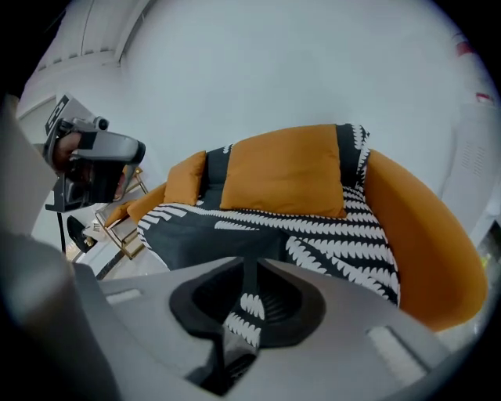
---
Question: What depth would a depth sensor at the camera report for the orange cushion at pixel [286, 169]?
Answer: 41.2 cm

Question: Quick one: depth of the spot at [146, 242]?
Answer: 73.3 cm

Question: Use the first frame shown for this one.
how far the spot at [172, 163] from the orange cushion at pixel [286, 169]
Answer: 133.9 cm

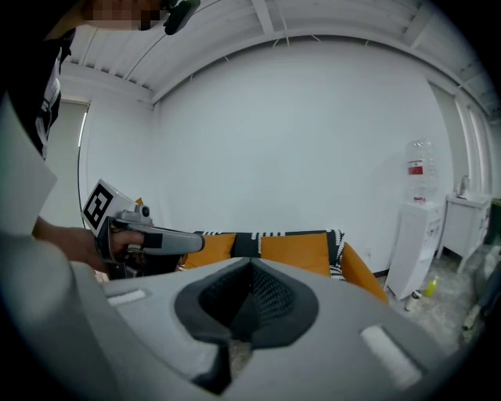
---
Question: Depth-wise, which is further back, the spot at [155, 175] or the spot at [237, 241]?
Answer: the spot at [155, 175]

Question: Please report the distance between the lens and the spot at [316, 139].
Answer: 83.5 cm

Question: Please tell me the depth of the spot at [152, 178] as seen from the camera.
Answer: 145.9 cm

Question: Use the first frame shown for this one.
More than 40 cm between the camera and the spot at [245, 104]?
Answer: yes

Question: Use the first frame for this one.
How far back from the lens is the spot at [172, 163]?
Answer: 120.7 cm

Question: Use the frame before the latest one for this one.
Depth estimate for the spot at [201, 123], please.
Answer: 76.4 cm

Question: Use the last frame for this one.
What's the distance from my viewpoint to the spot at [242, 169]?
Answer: 107.2 cm

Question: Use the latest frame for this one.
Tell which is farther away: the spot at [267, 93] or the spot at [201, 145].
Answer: the spot at [201, 145]

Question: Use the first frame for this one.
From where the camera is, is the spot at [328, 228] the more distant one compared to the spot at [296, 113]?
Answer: no

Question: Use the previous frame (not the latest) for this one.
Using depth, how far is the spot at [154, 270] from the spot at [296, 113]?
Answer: 161.4 cm

